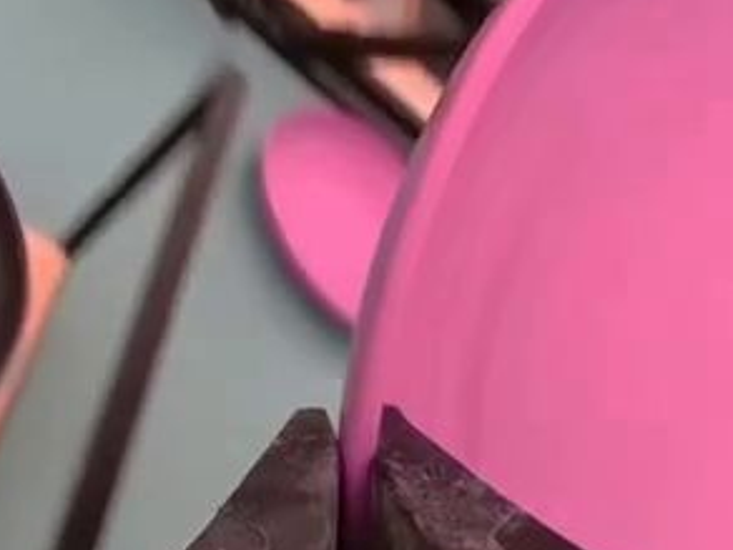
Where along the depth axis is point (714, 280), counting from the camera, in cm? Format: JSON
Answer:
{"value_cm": 14.4}
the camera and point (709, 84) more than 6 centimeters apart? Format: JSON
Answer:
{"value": true}
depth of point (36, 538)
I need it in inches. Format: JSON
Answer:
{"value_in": 12.6}
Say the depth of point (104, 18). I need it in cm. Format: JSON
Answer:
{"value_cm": 49.9}
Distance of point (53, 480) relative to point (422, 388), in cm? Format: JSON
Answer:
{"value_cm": 27.3}
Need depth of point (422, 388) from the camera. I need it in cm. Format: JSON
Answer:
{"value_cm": 11.9}
